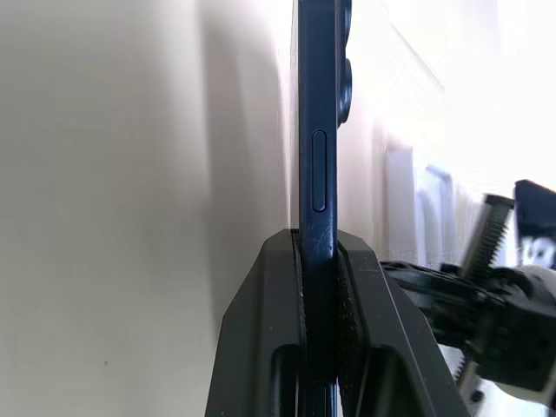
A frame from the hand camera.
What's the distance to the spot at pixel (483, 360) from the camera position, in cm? around 15.2 centimetres
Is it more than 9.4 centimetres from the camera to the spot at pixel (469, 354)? yes
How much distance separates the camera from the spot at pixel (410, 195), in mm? around 233 millimetres
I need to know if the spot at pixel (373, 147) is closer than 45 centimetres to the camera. yes
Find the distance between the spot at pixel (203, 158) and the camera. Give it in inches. around 5.2 inches
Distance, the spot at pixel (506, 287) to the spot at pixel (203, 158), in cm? around 15.4 centimetres
